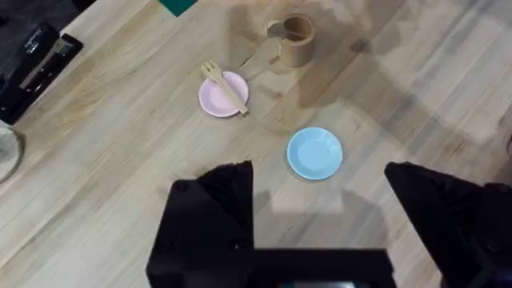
The real-world width of the light blue plate seen at (314, 150) is close to 3.1 inches.
The wooden fork lies at roughly 18.5 inches from the camera.
The distance of the wooden fork seen at (210, 68) from the light blue plate seen at (314, 150) is about 8.3 inches.
